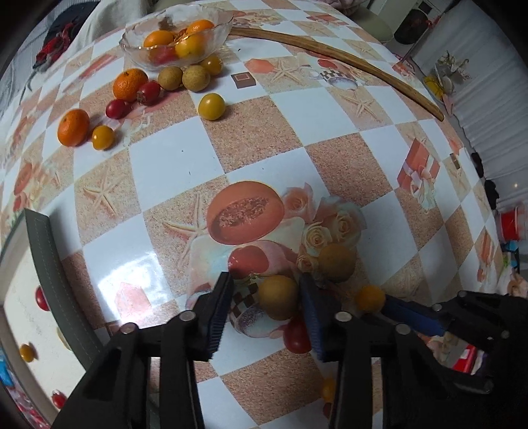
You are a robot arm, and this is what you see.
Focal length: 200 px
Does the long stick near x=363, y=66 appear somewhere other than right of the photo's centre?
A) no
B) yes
A)
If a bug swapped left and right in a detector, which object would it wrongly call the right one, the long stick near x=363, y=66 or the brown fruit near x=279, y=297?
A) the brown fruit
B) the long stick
A)
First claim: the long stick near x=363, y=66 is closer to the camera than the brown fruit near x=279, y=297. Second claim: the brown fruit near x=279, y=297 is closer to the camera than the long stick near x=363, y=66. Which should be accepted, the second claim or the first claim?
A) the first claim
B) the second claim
B)
